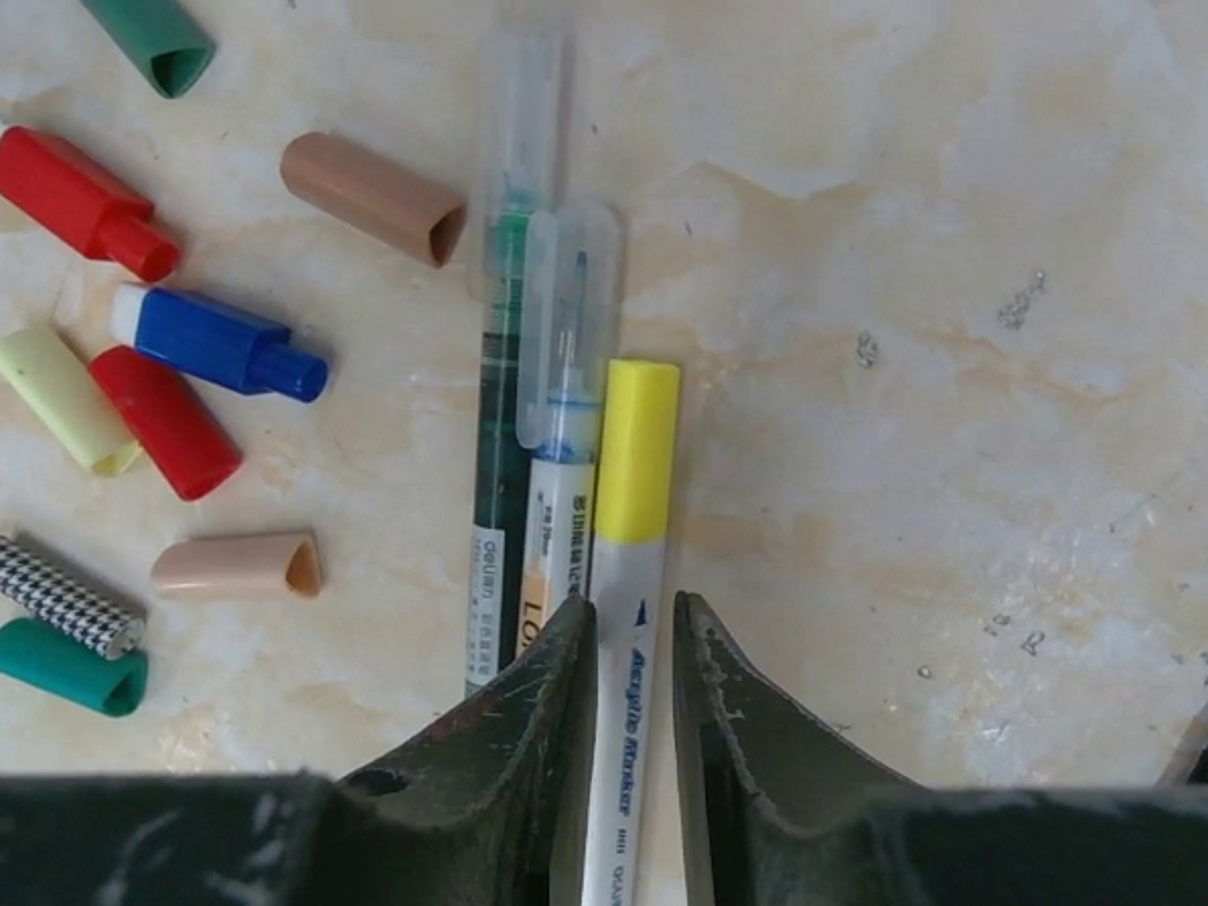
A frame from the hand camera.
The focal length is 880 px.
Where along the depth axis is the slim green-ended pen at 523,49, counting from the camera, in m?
0.148 meters
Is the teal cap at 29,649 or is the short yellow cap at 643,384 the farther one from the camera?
the teal cap
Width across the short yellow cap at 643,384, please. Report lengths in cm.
1.2 centimeters
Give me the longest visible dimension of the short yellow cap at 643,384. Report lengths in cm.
3.1 centimeters
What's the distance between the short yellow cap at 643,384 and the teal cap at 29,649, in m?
0.140 meters
